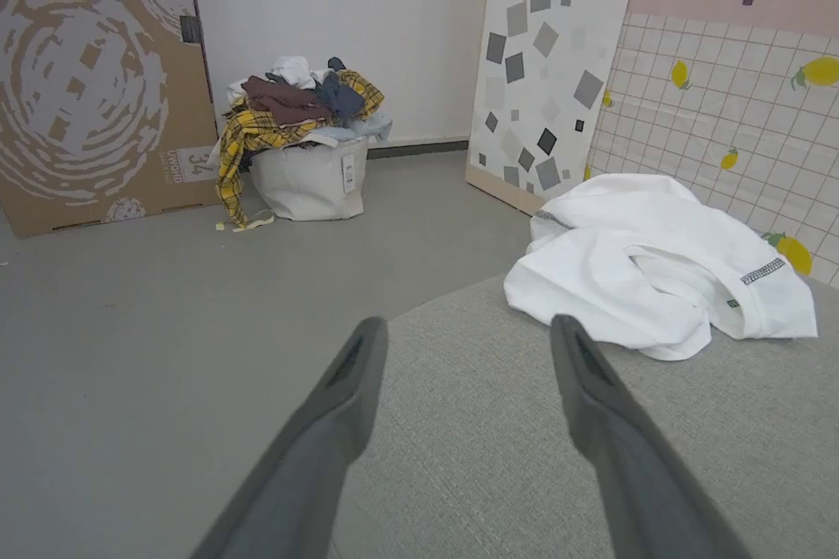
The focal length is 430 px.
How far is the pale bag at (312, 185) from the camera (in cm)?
132.0
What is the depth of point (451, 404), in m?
0.294
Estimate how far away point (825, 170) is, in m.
0.825
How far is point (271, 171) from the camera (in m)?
1.245
